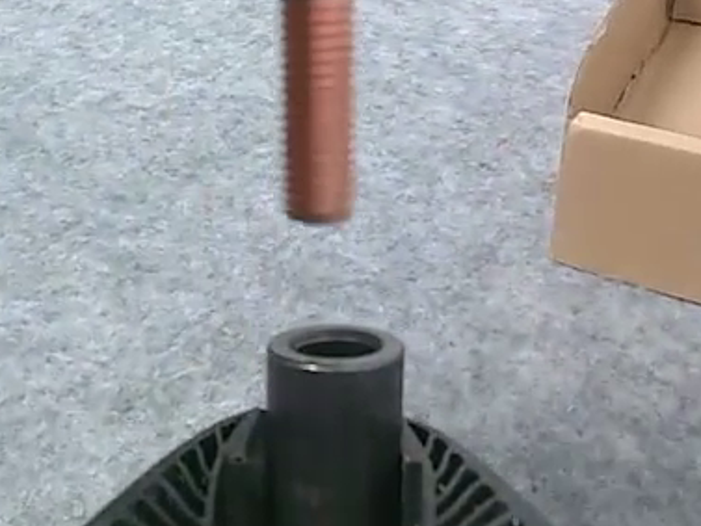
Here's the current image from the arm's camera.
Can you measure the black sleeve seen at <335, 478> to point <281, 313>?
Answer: 0.196 metres
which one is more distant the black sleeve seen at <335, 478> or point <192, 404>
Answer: point <192, 404>
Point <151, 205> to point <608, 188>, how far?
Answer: 0.187 metres
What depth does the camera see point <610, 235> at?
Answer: 0.298 metres
